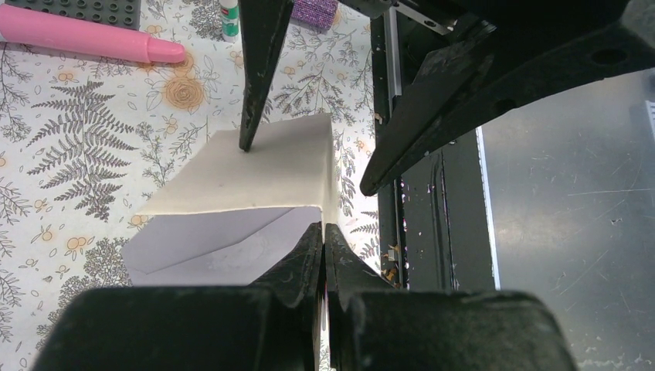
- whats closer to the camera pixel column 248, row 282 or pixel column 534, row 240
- Pixel column 248, row 282.
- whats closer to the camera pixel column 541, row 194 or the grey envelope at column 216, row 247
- The grey envelope at column 216, row 247.
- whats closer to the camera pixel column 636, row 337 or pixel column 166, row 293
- Pixel column 166, row 293.
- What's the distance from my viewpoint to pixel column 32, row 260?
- About 315 millimeters.
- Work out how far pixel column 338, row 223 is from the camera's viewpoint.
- About 393 millimeters.
